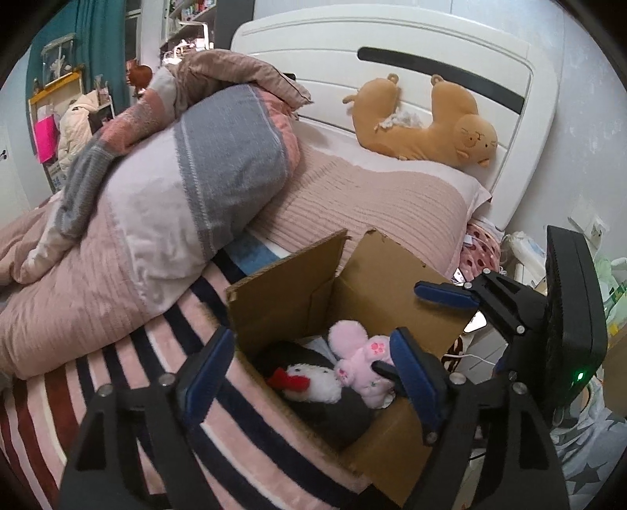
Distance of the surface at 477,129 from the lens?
39.5 cm

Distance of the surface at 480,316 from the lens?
36.0 cm

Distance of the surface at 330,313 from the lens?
30.7 cm

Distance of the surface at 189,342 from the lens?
30.7 cm

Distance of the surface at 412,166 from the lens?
49.3 cm

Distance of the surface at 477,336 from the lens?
47.0 cm

